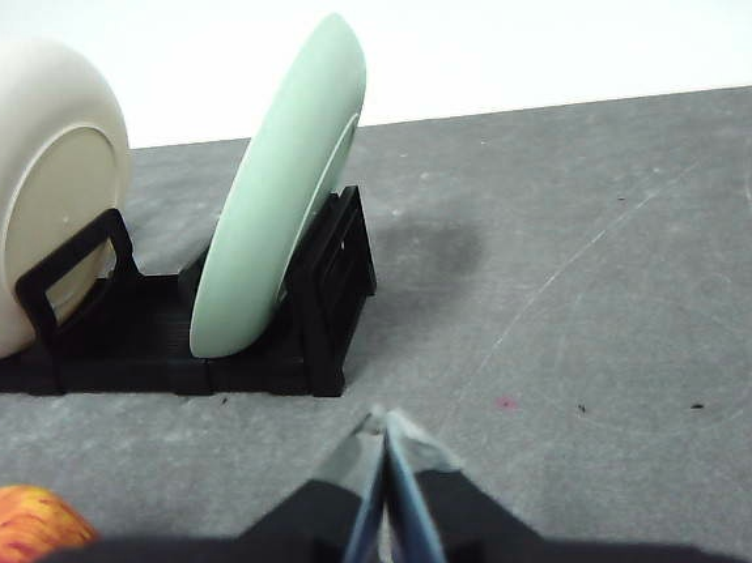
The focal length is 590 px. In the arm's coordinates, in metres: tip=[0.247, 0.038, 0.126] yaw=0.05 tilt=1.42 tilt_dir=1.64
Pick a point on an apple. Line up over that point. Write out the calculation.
Apple: pixel (12, 549)
Spot straight below the gripper: below the picture
Error right in the picture ≈ -0.128 m
Error up in the picture ≈ 0.023 m
Picture right, in the arm's axes = (cos(yaw), sin(yaw)) = (cos(0.05), sin(0.05)) = (0.999, 0.050)
Picture up, in the arm's axes = (-sin(yaw), cos(yaw)) = (-0.050, 0.999)
Move = error right · picture right + error up · picture up = -0.128 · (0.999, 0.050) + 0.023 · (-0.050, 0.999) = (-0.129, 0.017) m
New position = tip + move = (0.247, 0.038) + (-0.129, 0.017) = (0.118, 0.055) m
Length of the move = √((-0.129)² + 0.017²) = 0.130 m
Lined up before the move (within 0.02 m)? 0.130 ≥ 0.02, so no
